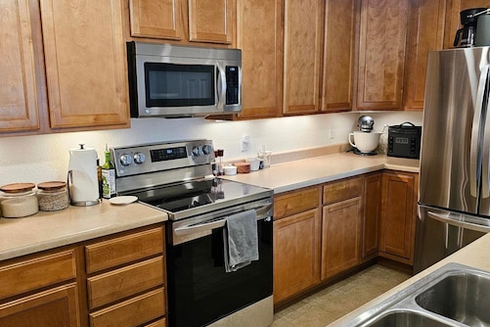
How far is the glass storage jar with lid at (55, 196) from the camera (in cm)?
221.5
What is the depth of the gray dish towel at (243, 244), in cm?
243.8
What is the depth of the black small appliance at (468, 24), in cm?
307.2
